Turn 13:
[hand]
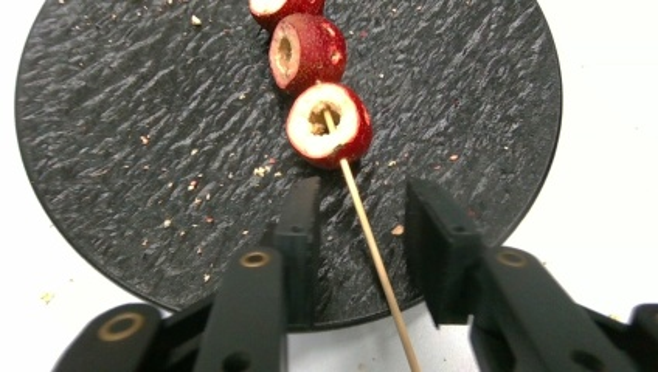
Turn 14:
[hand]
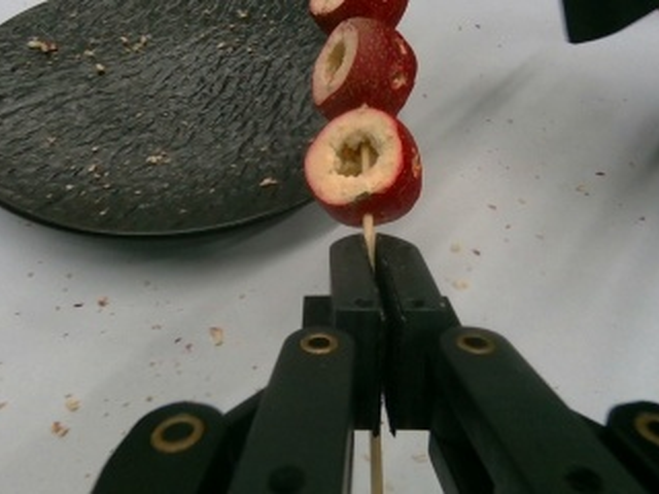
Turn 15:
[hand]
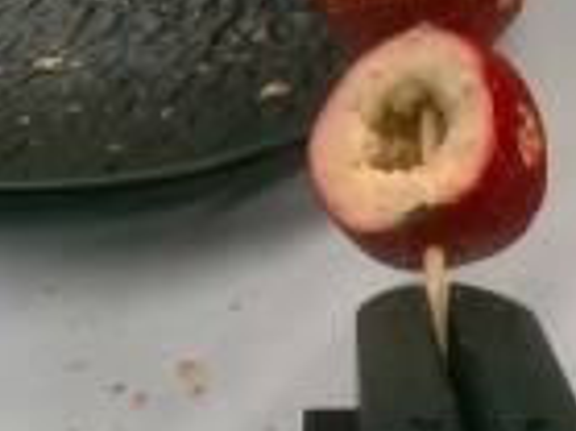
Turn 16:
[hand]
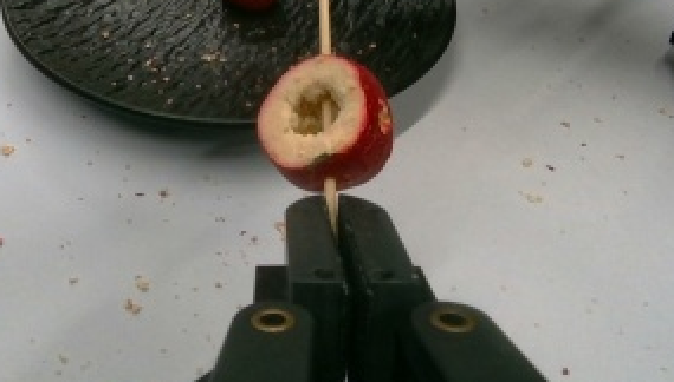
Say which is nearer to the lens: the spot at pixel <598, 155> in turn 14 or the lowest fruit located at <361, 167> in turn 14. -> The lowest fruit located at <361, 167> in turn 14
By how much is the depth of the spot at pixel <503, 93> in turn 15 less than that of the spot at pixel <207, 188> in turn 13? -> 3.4 cm
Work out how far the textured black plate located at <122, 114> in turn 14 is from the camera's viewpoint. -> 21.8 cm
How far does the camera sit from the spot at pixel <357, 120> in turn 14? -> 9.2 cm
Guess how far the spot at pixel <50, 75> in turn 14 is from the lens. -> 22.5 cm
